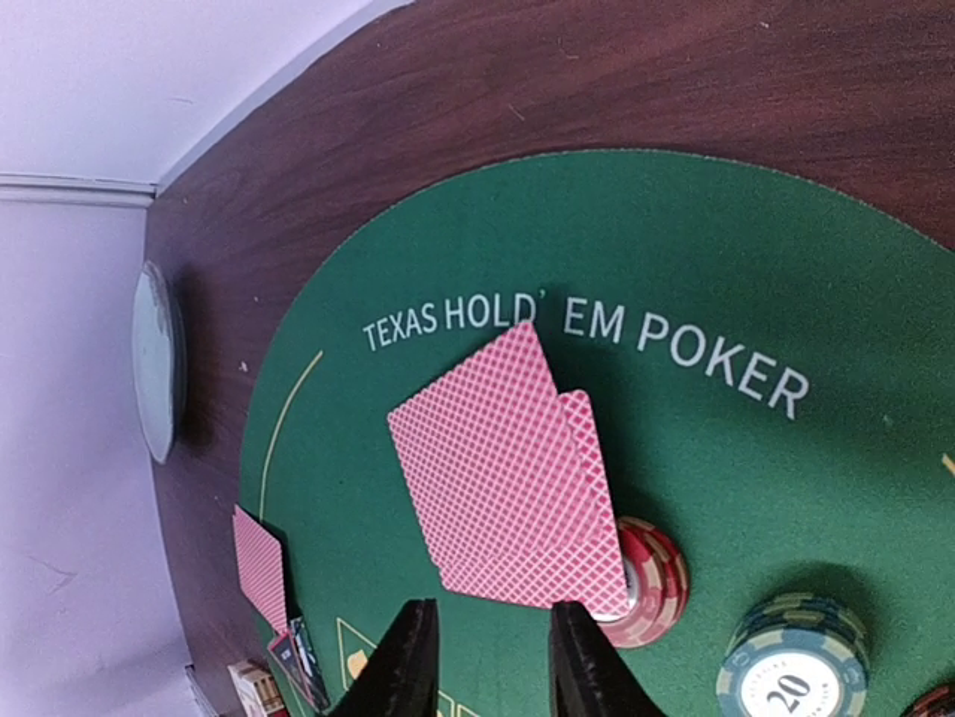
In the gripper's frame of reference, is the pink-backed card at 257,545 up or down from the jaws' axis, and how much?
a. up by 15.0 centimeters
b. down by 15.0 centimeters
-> b
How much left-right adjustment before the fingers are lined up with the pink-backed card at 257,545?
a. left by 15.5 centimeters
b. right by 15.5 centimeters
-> a
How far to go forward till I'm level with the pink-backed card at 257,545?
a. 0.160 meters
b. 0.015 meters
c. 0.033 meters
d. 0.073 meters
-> a
